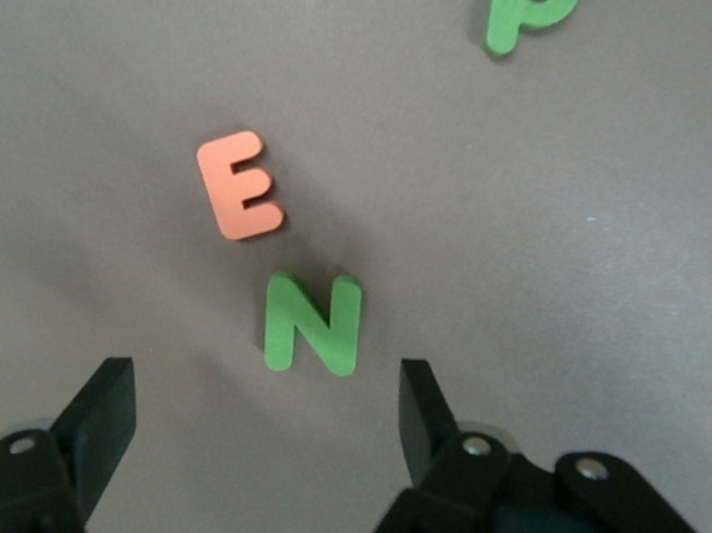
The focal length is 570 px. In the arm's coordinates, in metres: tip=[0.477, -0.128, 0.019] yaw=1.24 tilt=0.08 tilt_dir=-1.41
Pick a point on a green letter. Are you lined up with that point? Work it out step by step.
Green letter: pixel (291, 310)
Going straight down, the gripper lands at: (275, 366)
Error right in the picture ≈ 0.006 m
Error up in the picture ≈ 0.020 m
Picture right, in the arm's axes = (cos(yaw), sin(yaw)) = (cos(1.24), sin(1.24)) = (0.325, 0.946)
Picture up, in the arm's axes = (-sin(yaw), cos(yaw)) = (-0.946, 0.325)
Move = error right × picture right + error up × picture up = 0.006 × (0.325, 0.946) + 0.020 × (-0.946, 0.325) = (-0.017, 0.012) m
New position = tip + move = (0.477, -0.128) + (-0.017, 0.012) = (0.460, -0.116) m
Length of the move = √((-0.017)² + 0.012²) = 0.021 m
Lined up (within 0.02 m)? 0.021 ≥ 0.02, so no
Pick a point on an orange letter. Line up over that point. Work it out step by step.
Orange letter: pixel (229, 186)
Going straight down, the gripper lands at: (275, 366)
Error right in the picture ≈ -0.012 m
Error up in the picture ≈ 0.059 m
Picture right, in the arm's axes = (cos(yaw), sin(yaw)) = (cos(1.24), sin(1.24)) = (0.325, 0.946)
Picture up, in the arm's axes = (-sin(yaw), cos(yaw)) = (-0.946, 0.325)
Move = error right × picture right + error up × picture up = -0.012 × (0.325, 0.946) + 0.059 × (-0.946, 0.325) = (-0.060, 0.008) m
New position = tip + move = (0.477, -0.128) + (-0.060, 0.008) = (0.417, -0.120) m
Length of the move = √((-0.060)² + 0.008²) = 0.061 m
Lined up already (within 0.02 m)? 0.061 ≥ 0.02, so no
